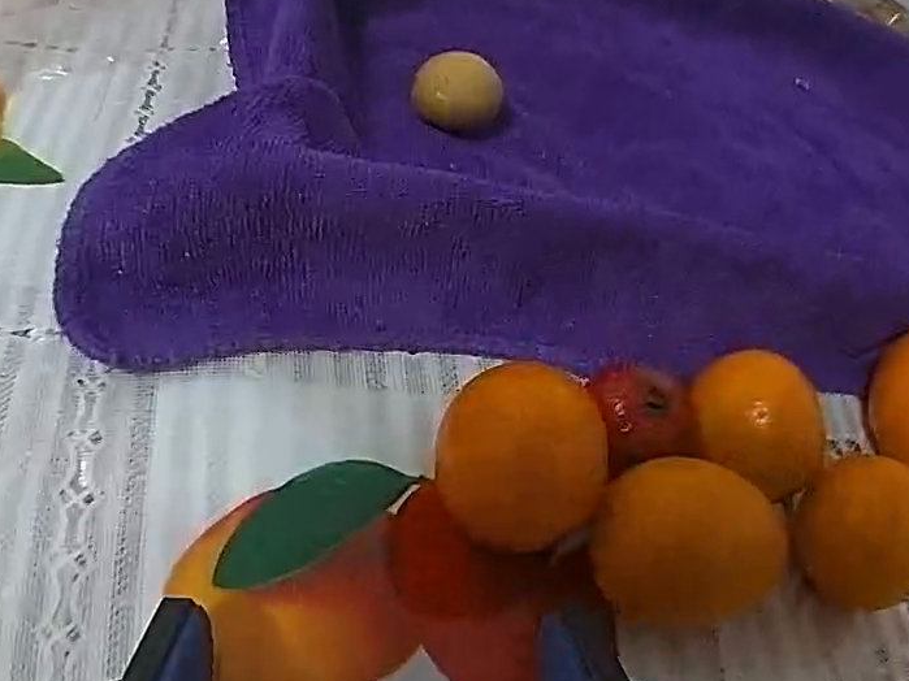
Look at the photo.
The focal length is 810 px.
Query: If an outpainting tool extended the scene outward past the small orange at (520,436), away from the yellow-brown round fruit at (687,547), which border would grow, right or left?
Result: left
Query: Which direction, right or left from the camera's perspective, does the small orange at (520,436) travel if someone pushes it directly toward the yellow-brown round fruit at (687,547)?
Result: right
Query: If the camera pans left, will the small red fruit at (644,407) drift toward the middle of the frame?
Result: no
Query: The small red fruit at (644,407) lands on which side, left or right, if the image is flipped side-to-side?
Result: left
